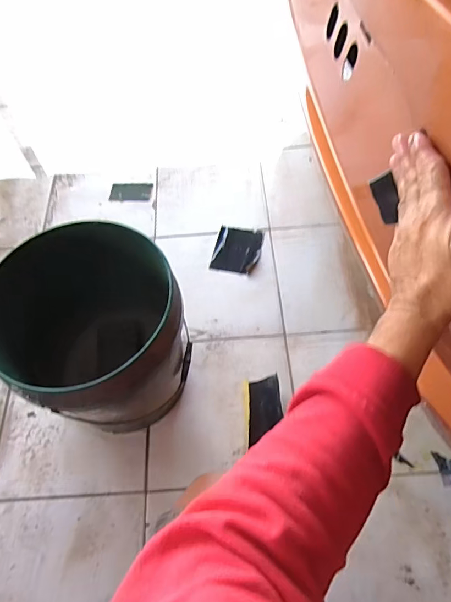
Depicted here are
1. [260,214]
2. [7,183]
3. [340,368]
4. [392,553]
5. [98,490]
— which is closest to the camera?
[340,368]

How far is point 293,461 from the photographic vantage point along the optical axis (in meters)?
0.29

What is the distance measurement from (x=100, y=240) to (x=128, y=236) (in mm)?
54

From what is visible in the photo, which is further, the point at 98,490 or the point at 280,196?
the point at 280,196

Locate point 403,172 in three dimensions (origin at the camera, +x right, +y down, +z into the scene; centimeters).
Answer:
(17.0, -12.3, 38.9)

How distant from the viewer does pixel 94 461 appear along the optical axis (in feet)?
2.61

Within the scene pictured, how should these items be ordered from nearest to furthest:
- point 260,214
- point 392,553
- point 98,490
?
point 392,553 < point 98,490 < point 260,214

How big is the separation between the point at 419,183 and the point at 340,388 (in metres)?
0.20

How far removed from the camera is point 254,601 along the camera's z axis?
24.2 cm

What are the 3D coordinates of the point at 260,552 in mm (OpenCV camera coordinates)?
(23, 163, 265)

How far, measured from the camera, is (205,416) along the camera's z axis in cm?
84.2

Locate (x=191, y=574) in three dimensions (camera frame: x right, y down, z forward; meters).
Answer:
(-0.022, 0.177, 0.264)

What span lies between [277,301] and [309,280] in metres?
0.10

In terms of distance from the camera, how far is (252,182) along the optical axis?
3.705 feet

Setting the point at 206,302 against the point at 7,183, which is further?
the point at 7,183

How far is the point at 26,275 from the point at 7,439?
0.39m

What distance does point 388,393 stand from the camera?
300 mm

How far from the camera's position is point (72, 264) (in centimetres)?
69.0

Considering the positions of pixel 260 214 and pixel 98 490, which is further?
pixel 260 214

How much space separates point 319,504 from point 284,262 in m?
0.76

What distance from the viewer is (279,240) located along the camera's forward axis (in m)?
1.03

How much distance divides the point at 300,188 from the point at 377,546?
83.8 cm

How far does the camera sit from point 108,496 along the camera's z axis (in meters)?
0.77
